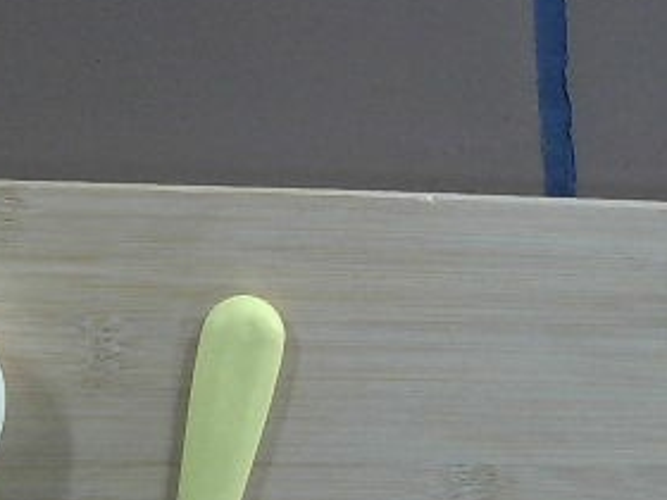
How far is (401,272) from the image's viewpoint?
12.09 inches

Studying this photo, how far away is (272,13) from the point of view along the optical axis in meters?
0.31

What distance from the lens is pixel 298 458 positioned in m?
0.30

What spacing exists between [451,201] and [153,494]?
113 millimetres

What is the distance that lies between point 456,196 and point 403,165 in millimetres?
19

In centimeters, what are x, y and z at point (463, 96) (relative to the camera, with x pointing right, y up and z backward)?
(3.7, 4.5, -32.3)

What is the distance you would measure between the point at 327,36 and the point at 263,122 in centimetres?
3.1

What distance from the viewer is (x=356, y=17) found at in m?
0.32

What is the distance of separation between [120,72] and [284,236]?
66mm

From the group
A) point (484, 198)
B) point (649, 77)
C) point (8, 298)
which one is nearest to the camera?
point (8, 298)

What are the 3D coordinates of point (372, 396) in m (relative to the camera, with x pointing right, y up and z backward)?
(0.010, -0.040, -0.305)

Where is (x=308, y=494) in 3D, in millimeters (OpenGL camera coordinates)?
(-7, -66, -302)

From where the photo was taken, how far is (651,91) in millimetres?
333

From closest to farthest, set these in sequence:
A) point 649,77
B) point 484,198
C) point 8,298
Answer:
point 8,298 → point 484,198 → point 649,77

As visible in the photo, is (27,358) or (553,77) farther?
(553,77)

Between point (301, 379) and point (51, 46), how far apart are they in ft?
0.38

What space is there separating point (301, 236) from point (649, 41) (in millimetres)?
121

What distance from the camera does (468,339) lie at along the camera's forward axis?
12.21 inches

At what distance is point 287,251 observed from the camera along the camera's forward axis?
30.1 cm

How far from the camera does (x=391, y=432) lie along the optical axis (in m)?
0.31

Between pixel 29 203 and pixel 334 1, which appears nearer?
pixel 29 203

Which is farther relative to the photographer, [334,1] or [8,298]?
[334,1]

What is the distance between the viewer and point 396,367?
30.6 cm
